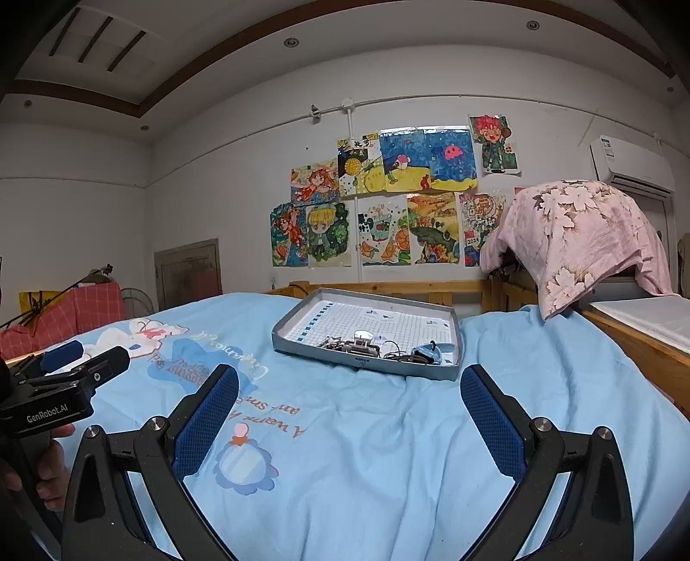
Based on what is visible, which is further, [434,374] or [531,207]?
[531,207]

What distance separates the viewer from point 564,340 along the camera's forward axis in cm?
31.2

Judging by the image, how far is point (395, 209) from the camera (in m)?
1.295

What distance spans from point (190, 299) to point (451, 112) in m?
2.214

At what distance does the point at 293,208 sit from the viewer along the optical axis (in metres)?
1.468

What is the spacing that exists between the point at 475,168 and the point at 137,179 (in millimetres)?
2890

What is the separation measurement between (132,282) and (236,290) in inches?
51.92

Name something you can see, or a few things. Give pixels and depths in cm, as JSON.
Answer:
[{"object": "grey tray", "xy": [302, 316], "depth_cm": 59.6}, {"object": "blue bedsheet", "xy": [387, 452], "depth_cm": 22.9}]

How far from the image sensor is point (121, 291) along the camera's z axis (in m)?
1.669

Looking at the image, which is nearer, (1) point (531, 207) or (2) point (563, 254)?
(2) point (563, 254)

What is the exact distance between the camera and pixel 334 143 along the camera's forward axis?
1343 mm

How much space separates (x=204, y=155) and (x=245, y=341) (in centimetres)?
187.2

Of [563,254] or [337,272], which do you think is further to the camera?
[337,272]

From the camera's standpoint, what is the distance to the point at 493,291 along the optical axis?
3.660ft

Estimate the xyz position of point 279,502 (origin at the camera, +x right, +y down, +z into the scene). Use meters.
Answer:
(-0.054, 0.168, 0.157)

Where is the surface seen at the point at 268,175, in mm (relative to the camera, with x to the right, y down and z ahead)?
(-495, -721, 1493)

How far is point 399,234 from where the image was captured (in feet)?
4.287

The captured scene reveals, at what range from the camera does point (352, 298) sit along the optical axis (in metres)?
0.669
